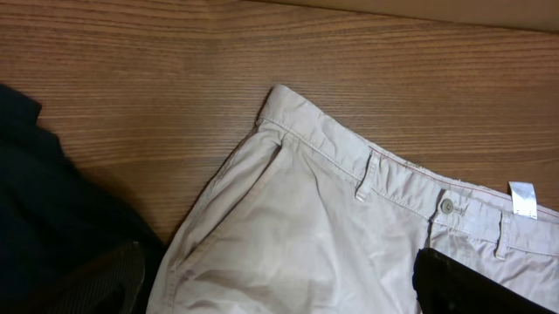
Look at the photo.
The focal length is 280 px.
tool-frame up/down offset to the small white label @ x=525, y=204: Down 5.3 inches.
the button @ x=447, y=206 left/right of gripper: Right.
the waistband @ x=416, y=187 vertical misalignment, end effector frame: Down 3.9 inches.
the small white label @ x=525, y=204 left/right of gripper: Right.
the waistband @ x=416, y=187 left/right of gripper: Right.
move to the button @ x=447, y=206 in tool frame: Right 7.6 inches, then down 4.8 inches, then forward 7.8 inches.
